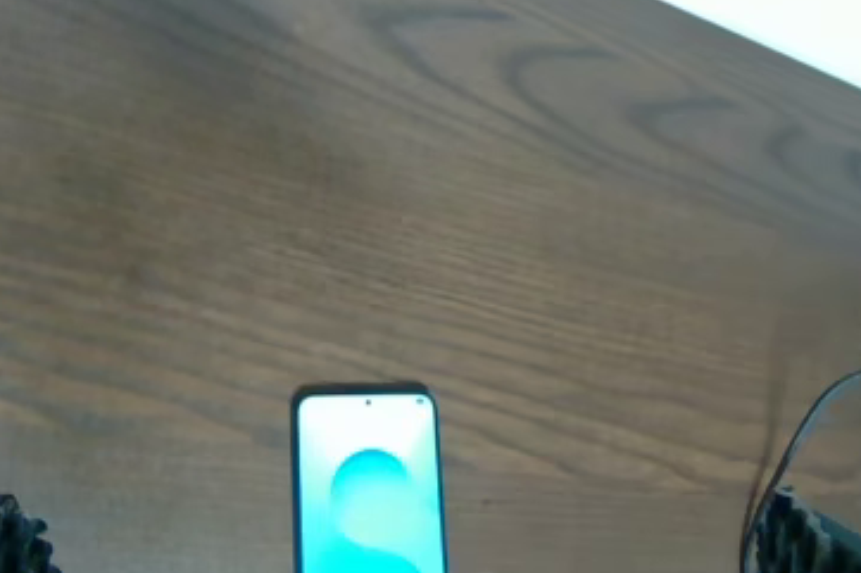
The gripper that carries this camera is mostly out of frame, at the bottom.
Approach-axis distance from fingertips to the phone @ (367, 481), please. (Unit: centimeters) No need to be exact. Write numbers in words.
Twenty-two centimetres
